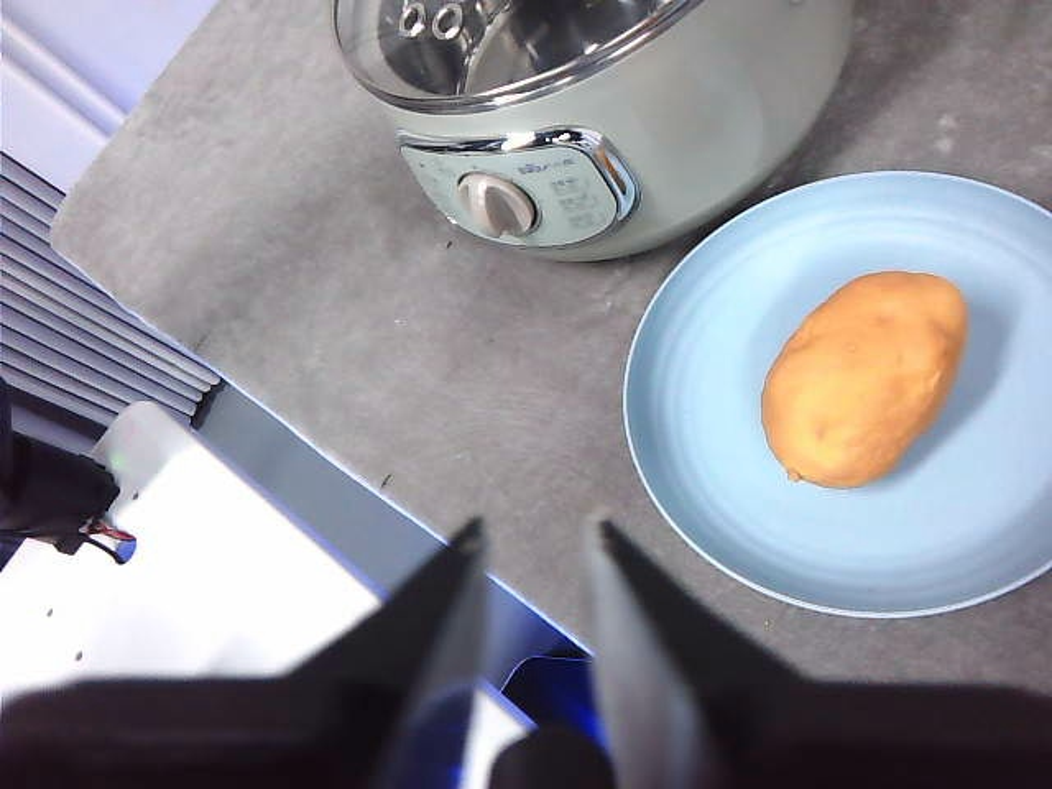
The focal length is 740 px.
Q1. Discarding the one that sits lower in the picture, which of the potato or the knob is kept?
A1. The knob

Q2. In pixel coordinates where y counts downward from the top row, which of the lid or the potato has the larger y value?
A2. The potato

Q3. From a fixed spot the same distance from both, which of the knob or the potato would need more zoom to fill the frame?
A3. The knob

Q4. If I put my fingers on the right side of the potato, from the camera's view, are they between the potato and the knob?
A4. No

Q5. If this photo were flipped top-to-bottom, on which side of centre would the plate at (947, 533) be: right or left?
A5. Right

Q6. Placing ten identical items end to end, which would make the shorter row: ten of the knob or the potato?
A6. The knob

